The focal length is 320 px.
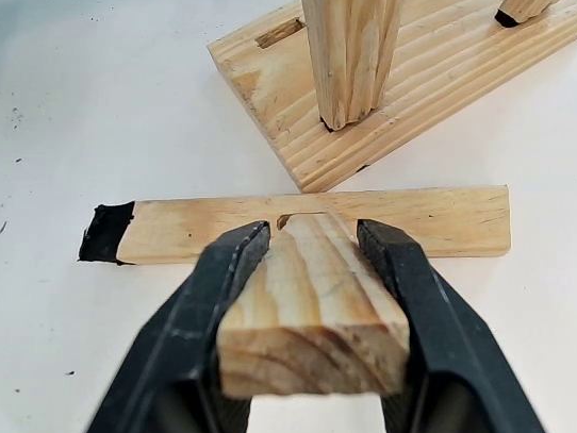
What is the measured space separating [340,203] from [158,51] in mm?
213

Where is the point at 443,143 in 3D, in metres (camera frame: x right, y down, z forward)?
(0.096, -0.046, 0.196)

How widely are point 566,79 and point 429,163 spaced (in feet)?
0.373

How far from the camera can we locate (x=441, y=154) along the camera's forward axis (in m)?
0.192

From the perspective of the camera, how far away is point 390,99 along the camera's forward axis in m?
0.184

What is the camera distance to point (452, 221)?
0.523ft

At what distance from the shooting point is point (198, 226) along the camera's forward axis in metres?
0.182

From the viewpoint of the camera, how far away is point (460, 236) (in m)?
0.156

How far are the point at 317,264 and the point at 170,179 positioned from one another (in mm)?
169

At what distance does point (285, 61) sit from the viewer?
0.211 m

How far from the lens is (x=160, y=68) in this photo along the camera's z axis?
10.49 inches

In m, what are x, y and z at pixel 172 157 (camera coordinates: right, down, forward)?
(-0.078, -0.040, 0.226)

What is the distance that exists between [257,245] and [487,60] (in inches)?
7.64

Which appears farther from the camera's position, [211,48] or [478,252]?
[211,48]

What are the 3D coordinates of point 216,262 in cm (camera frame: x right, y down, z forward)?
(-1.6, 1.0, 7.3)

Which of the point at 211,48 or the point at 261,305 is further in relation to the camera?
the point at 211,48

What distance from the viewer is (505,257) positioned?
0.161 metres

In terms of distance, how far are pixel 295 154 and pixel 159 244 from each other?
0.296 feet

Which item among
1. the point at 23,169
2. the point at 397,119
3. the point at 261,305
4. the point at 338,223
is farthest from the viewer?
the point at 23,169

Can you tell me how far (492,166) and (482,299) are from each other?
0.262 feet

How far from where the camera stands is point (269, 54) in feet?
0.710

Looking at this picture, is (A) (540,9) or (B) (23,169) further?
(B) (23,169)

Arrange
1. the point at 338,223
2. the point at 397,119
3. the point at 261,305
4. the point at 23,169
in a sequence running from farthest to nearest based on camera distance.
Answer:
the point at 23,169 → the point at 397,119 → the point at 338,223 → the point at 261,305
